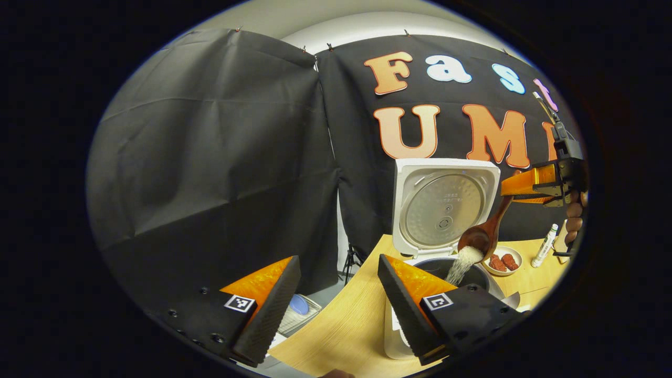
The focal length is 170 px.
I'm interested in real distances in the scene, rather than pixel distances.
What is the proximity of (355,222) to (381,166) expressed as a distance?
0.418 metres

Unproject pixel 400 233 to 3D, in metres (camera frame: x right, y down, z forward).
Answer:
(0.132, 0.100, 0.318)

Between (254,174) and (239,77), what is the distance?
0.458 metres

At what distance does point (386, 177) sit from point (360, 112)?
43.9cm

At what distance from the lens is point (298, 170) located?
729 millimetres

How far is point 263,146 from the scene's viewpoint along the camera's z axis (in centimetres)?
56.0

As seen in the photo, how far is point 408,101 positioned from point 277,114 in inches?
23.86

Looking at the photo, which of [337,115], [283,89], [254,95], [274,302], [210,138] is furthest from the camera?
[337,115]

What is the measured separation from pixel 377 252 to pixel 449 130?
0.666 meters

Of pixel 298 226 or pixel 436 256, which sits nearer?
pixel 436 256

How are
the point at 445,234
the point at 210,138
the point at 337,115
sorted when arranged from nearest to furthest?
the point at 445,234 < the point at 210,138 < the point at 337,115

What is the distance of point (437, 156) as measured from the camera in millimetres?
639

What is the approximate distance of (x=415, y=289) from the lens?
8.1 cm

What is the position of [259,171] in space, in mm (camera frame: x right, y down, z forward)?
(-281, -80, 560)

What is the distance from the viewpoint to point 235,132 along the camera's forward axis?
464mm

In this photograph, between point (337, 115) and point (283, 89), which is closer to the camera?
point (283, 89)

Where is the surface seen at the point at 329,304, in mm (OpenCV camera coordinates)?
(-18, 340, 347)

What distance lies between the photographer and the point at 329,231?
100.5 cm

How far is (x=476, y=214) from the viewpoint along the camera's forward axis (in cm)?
26.7

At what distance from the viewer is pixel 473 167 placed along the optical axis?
0.229 m

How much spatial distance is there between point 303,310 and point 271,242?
809mm

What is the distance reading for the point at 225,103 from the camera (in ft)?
1.347
